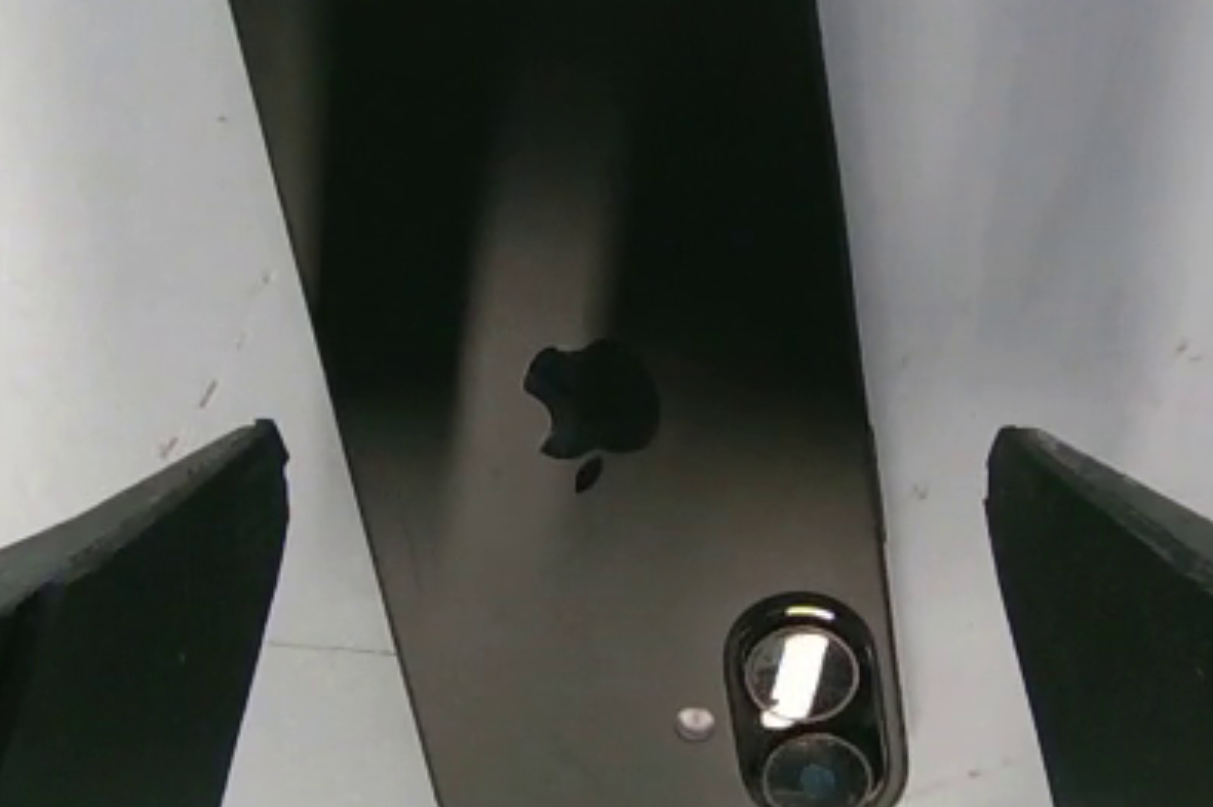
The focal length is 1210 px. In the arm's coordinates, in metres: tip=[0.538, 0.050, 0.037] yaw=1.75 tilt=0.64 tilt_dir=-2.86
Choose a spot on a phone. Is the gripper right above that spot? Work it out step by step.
Phone: pixel (531, 41)
Going straight down, the gripper lands at: (643, 412)
Gap right in the picture: about -0.013 m
Gap up in the picture: about 0.048 m
Picture right, in the arm's axes = (cos(yaw), sin(yaw)) = (cos(1.75), sin(1.75)) = (-0.178, 0.984)
Picture up, in the arm's axes = (-sin(yaw), cos(yaw)) = (-0.984, -0.178)
Move = gap right * picture right + gap up * picture up = -0.013 * (-0.178, 0.984) + 0.048 * (-0.984, -0.178) = (-0.045, -0.021) m
Goal = tip + move = (0.538, 0.050) + (-0.045, -0.021) = (0.493, 0.029) m
Length of the move = sqrt((-0.045)^2 + (-0.021)^2) = 0.050 m
Lined up (within 0.02 m)? 0.050 >= 0.02, so no
